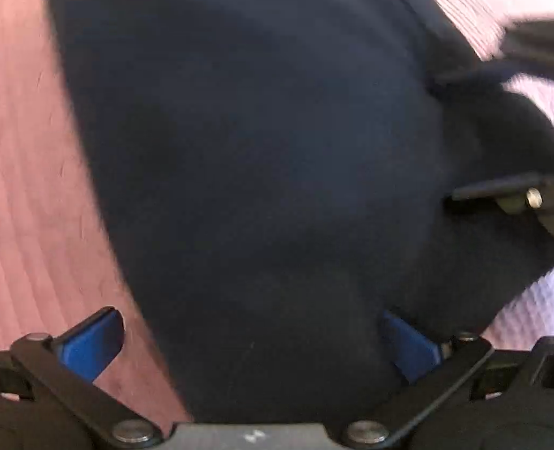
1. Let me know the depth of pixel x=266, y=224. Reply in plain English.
It's about 165 mm away.
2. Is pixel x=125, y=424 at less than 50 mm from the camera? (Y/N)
N
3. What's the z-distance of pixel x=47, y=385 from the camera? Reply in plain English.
Estimated at 69 mm.
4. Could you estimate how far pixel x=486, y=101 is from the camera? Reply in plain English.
About 224 mm from the camera.
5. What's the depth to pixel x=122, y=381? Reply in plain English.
The camera is 161 mm from pixel x=122, y=381.
